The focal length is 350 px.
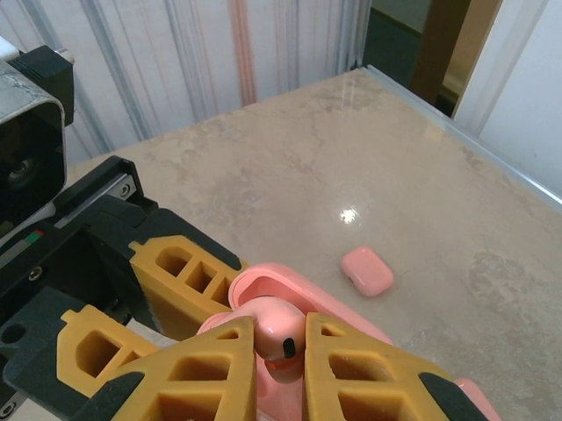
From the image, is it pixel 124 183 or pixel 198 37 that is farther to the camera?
pixel 198 37

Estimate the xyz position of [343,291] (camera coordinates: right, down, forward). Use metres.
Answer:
(0.077, 0.098, 0.409)

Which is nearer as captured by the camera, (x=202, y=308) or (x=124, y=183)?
(x=202, y=308)

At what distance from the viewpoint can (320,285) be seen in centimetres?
41.5

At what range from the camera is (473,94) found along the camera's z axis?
2.078ft

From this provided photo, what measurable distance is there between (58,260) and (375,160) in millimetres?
501

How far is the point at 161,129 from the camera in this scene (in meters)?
0.683

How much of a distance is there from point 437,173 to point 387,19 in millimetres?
2794

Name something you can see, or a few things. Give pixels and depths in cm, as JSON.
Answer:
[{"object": "closed pink case", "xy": [367, 270], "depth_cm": 40.4}, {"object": "pink earbud", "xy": [279, 331], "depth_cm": 8.3}]

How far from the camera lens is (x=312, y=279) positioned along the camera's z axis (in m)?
0.421

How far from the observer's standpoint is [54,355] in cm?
9.3

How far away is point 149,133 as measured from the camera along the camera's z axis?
67.5cm

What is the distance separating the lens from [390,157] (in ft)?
1.819

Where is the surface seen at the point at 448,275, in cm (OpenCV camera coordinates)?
(20.5, 8.2, 41.6)

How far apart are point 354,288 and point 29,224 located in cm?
35.2

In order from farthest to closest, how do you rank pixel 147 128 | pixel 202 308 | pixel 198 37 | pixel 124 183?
pixel 147 128 → pixel 198 37 → pixel 124 183 → pixel 202 308

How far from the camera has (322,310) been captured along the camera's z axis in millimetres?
102

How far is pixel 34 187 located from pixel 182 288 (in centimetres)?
5.3
